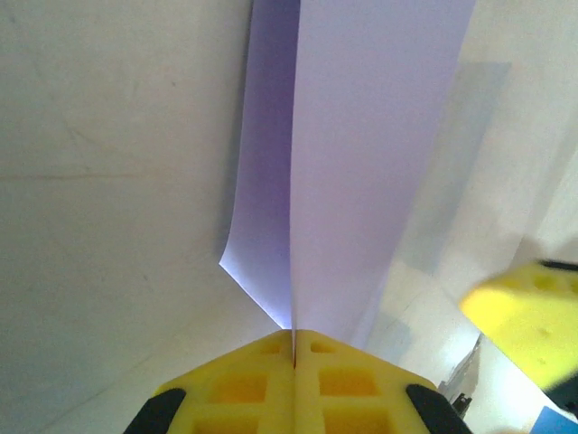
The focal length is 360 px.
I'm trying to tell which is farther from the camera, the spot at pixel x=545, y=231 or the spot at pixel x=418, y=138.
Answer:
It's the spot at pixel x=545, y=231.
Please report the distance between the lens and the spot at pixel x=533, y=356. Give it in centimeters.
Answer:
It's 15.0 cm away.
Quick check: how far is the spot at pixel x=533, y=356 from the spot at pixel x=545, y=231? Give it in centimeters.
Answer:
Around 54.5 cm, point to point.
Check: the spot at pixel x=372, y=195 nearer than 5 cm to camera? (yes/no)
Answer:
No
